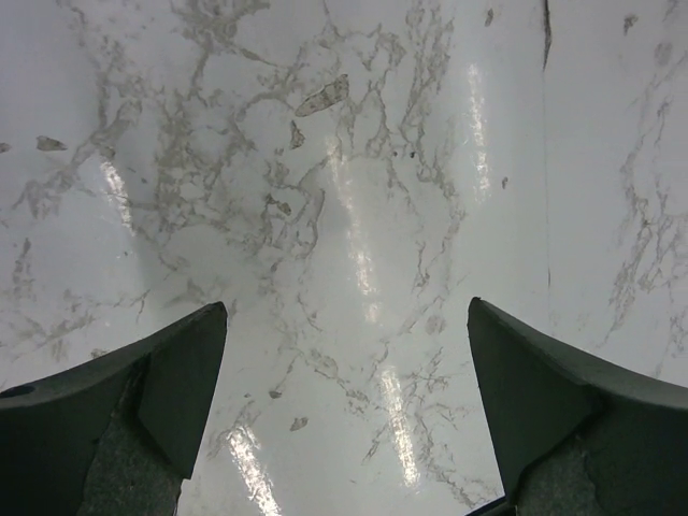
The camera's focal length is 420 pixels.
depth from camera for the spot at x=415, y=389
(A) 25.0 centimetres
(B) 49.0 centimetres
(A) 25.0 centimetres
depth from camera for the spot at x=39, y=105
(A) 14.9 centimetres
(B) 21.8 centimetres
(A) 14.9 centimetres
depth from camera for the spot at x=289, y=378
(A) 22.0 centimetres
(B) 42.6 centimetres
(A) 22.0 centimetres
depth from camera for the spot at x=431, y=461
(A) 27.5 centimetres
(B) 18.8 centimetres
(A) 27.5 centimetres
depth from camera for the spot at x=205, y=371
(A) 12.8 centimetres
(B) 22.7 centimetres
(A) 12.8 centimetres
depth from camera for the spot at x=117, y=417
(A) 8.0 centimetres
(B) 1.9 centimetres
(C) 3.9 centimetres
(A) 8.0 centimetres
